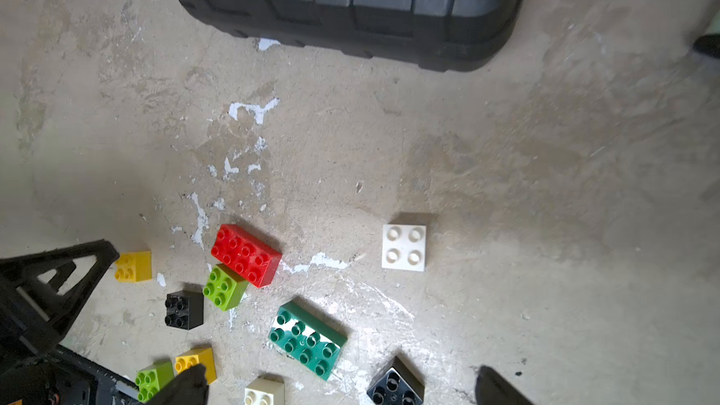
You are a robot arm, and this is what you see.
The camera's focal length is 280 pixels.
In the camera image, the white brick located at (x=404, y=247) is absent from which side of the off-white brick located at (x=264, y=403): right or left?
left
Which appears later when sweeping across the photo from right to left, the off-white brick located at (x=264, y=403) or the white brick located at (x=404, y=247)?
the off-white brick
